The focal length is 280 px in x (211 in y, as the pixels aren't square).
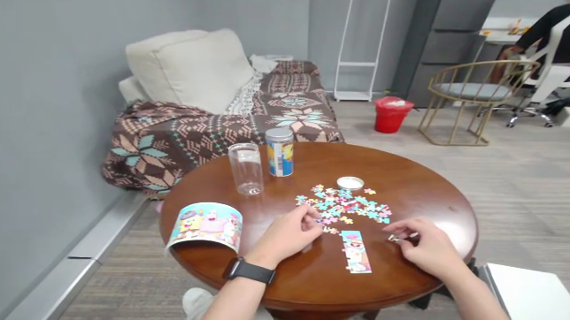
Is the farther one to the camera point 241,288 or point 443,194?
point 443,194

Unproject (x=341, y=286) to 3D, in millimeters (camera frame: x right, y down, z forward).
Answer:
(74, 221, 322)

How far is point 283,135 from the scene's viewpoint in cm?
57.3

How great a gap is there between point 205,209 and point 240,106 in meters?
1.431

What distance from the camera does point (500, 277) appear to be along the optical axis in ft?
2.486

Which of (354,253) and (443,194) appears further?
(443,194)

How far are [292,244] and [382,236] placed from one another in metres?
0.161

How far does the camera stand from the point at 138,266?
39.33 inches

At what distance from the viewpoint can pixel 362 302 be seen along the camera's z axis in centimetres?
30.5

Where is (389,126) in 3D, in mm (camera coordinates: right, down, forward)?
(849, -346, 2335)

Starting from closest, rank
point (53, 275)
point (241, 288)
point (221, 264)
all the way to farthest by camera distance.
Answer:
point (241, 288) < point (221, 264) < point (53, 275)

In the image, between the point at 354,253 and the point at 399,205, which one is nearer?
the point at 354,253

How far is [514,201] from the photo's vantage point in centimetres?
142.6

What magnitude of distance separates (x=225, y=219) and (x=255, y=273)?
0.136 metres

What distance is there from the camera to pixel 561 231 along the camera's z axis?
118.2 centimetres

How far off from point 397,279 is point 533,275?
824 millimetres

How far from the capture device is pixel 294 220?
37.4 centimetres

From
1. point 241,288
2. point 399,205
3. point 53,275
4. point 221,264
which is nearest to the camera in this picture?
point 241,288

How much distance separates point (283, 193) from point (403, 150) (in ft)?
5.845

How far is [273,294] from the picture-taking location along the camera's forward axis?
0.325 m

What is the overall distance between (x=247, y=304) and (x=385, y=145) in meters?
2.075

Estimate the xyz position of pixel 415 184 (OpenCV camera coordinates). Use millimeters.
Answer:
(280, 67, 574)

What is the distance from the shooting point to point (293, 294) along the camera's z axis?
32.2 cm
